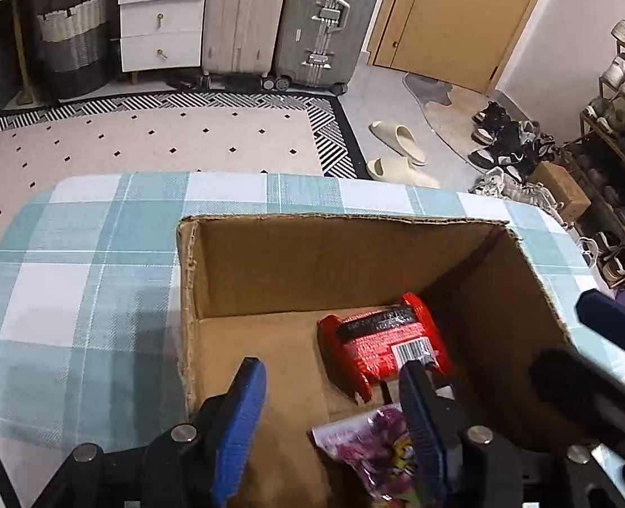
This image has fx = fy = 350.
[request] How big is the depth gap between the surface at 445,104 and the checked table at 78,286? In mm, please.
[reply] Approximately 1779mm
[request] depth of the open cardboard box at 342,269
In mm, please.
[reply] Approximately 231mm
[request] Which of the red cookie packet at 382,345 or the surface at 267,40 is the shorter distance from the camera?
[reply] The red cookie packet at 382,345
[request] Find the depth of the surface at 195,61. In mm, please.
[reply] Approximately 1461mm
